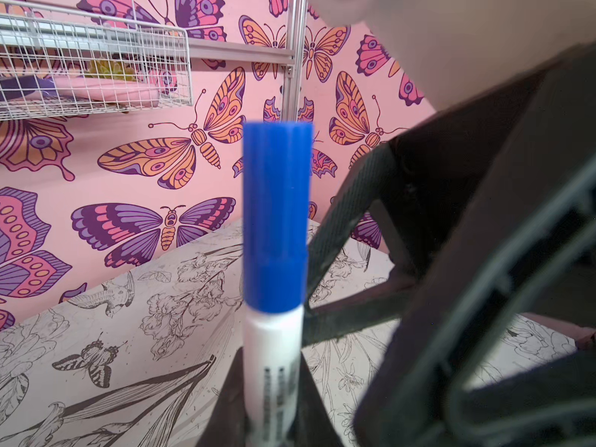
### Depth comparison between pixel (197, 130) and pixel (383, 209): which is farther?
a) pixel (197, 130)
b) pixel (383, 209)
a

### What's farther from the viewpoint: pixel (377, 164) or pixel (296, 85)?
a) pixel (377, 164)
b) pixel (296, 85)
b

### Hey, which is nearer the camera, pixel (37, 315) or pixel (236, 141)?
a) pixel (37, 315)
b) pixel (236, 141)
a

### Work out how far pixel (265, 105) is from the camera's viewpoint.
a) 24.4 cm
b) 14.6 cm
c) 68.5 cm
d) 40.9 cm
c

